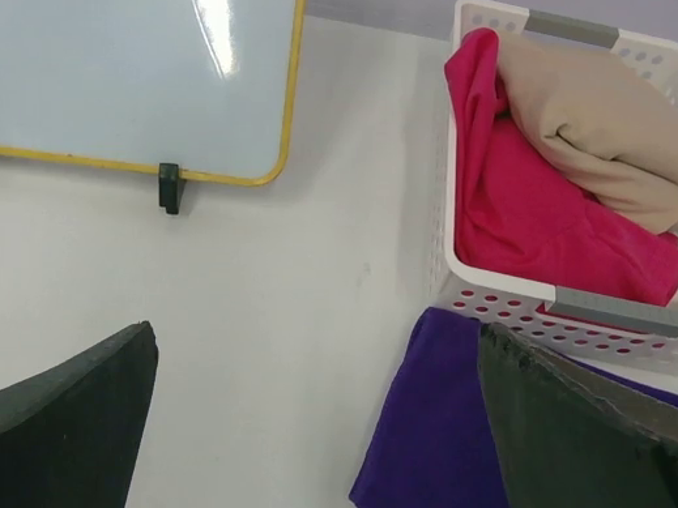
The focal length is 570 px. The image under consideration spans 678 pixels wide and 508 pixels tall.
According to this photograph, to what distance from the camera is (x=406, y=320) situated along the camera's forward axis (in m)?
0.39

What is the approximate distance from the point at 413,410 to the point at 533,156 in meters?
0.19

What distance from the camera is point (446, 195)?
13.91 inches

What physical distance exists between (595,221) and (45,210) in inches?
14.79

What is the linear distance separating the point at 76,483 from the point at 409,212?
0.37 metres

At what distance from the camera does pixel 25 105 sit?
1.241 ft

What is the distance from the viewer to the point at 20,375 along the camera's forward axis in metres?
0.33

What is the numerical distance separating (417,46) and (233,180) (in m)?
0.28

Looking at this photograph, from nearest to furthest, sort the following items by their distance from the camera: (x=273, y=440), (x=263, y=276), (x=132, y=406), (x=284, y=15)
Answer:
1. (x=132, y=406)
2. (x=273, y=440)
3. (x=284, y=15)
4. (x=263, y=276)

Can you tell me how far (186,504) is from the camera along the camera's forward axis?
30.3 centimetres

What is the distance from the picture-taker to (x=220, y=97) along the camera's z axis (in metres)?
0.38

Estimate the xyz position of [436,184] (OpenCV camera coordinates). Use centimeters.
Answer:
(7.5, -5.3, 44.0)

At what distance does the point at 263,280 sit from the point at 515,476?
288 mm

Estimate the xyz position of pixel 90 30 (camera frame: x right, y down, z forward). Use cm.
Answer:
(-16.2, -14.5, 36.5)

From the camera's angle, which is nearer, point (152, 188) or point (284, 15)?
point (284, 15)

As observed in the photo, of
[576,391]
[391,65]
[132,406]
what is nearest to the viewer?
[576,391]

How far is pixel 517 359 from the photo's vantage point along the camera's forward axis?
0.12 metres

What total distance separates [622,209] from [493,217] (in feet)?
0.29

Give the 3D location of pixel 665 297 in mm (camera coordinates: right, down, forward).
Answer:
(210, 28, 368)

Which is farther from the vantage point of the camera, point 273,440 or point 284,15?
point 284,15

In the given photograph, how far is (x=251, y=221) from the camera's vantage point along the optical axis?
0.42 meters

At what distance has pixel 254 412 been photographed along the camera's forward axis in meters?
0.34

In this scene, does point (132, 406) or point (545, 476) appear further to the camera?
point (132, 406)
